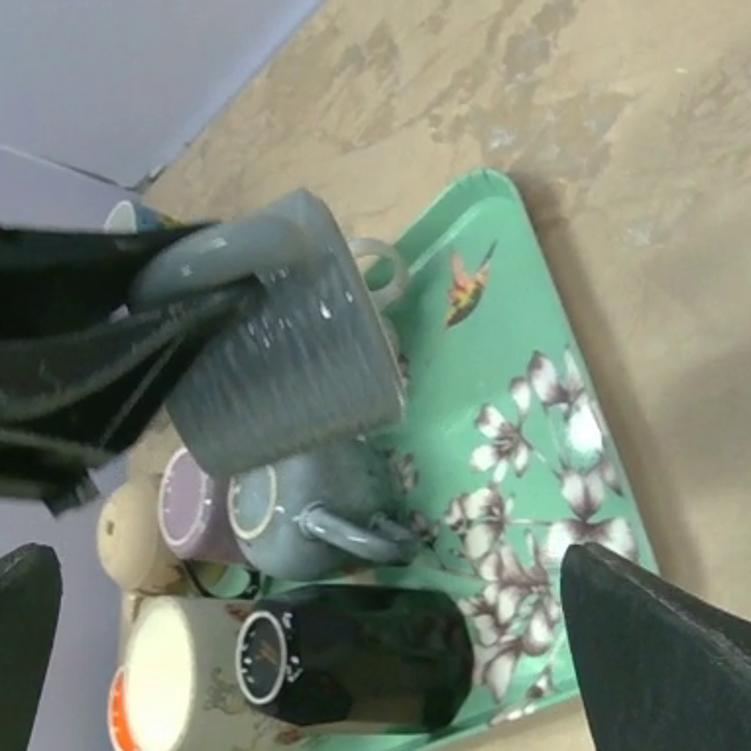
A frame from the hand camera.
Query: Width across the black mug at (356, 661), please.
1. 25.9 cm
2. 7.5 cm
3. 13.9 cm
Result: 2.
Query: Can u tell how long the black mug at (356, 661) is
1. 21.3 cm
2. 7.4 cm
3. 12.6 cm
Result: 3.
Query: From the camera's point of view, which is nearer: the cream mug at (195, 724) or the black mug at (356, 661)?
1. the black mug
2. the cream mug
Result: 1.
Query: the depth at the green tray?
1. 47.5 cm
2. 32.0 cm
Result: 1.
